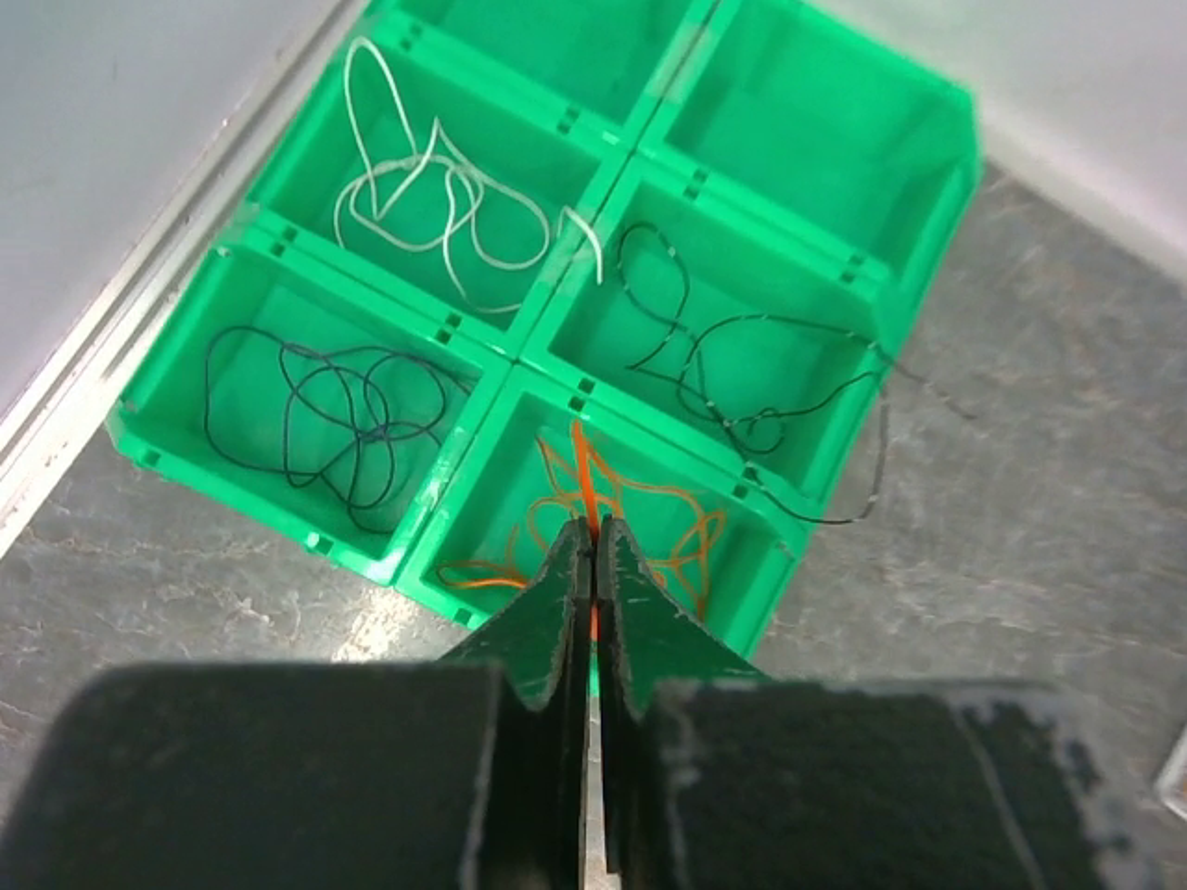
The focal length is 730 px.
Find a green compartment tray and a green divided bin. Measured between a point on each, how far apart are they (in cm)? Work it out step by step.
Green compartment tray: pixel (253, 282), depth ≈ 39.6 cm
Green divided bin: pixel (839, 139), depth ≈ 44.2 cm
Difference across the image ≈ 35.0 cm
Depth difference = 44.2 − 39.6 = 4.6 cm
Distance = √(difference across the image² + depth difference²) = √(35.0² + 4.6²) = 35.3 cm
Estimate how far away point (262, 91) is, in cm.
47.2
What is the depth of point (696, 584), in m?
0.415
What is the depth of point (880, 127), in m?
0.421
